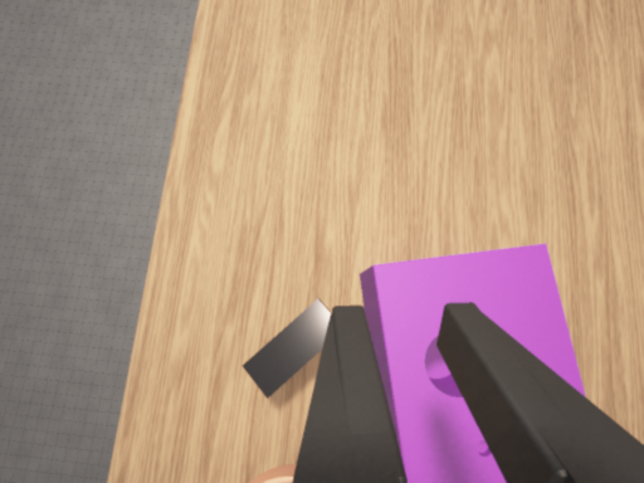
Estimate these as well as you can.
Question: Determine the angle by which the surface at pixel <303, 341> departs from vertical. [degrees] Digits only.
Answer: 90

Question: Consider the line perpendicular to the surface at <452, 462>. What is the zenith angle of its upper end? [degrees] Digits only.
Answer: 0

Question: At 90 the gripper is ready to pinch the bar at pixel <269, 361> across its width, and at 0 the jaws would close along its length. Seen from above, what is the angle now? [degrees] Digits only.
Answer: 40

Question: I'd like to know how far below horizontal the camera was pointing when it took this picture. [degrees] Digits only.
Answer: 80

